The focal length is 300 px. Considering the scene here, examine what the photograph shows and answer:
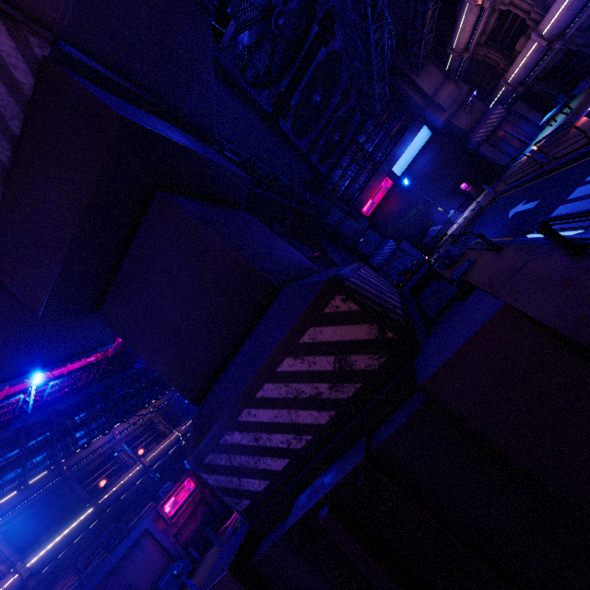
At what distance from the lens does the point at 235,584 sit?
2.72 meters

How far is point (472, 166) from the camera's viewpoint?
2711 cm

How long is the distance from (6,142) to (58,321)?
11.4 ft

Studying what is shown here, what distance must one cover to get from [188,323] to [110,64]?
328 cm

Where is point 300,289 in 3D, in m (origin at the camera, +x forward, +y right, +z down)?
(2.82, 0.05, -0.06)

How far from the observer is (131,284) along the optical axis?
373 centimetres

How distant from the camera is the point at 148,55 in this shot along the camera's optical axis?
3871mm

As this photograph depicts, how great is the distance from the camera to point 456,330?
6.70ft

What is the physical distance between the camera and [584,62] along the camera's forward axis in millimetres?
17844

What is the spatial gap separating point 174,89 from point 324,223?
24421mm

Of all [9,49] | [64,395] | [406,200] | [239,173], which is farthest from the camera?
[406,200]

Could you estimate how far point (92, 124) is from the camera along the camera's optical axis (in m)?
3.04

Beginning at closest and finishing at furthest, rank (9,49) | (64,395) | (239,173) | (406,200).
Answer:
1. (9,49)
2. (239,173)
3. (64,395)
4. (406,200)

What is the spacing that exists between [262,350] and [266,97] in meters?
13.4

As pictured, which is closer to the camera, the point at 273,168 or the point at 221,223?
the point at 221,223

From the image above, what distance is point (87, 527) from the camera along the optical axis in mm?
22797

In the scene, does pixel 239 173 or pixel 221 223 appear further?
pixel 239 173

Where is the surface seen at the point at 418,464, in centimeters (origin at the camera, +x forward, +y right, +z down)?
(218, 92, 125)

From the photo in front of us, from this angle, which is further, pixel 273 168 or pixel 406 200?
pixel 406 200

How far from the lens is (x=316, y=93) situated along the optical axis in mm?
15961

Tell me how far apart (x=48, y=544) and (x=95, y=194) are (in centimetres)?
2958

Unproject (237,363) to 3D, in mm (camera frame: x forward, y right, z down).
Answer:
(3260, -637, 759)

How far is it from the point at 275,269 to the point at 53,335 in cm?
517
